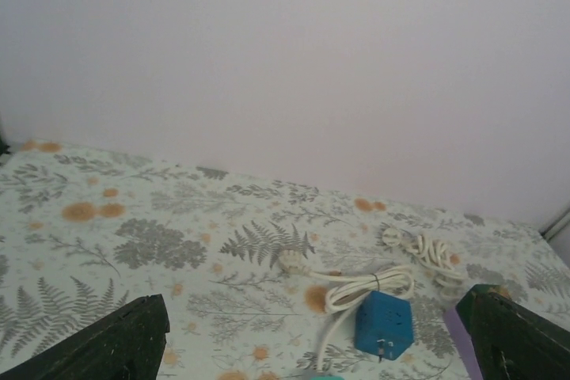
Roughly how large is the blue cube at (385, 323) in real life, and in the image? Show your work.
Real size ≈ 8.0 cm
Edges: (376, 355), (394, 297)
Size in pixels = √((394 − 376)² + (355 − 297)²) = 61 px
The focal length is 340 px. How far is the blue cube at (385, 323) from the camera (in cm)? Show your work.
Distance = focal length × real size ÷ size in pixels = 340 × 8.0 ÷ 61 = 44.6 cm
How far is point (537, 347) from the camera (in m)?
0.066
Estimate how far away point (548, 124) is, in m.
0.672
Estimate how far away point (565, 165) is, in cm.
75.4
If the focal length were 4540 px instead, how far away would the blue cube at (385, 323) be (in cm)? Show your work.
Distance = focal length × real size ÷ size in pixels = 4540 × 8.0 ÷ 61 = 595.4 cm
